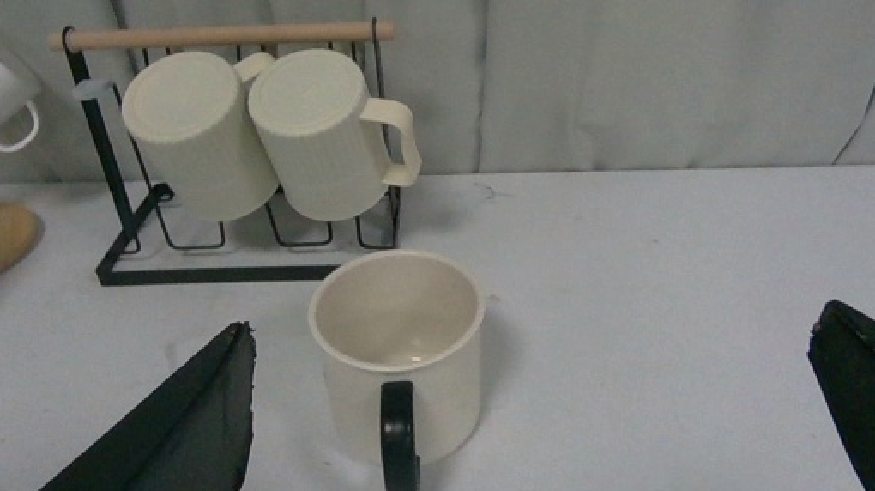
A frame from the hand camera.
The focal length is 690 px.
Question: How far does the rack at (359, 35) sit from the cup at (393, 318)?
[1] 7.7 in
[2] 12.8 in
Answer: 1

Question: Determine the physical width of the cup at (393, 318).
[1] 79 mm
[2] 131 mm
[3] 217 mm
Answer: 1

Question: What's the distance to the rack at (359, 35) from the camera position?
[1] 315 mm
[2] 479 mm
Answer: 2

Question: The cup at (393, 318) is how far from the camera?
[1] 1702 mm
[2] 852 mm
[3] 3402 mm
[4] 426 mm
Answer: 4

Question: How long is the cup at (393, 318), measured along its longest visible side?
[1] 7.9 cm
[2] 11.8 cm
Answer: 2

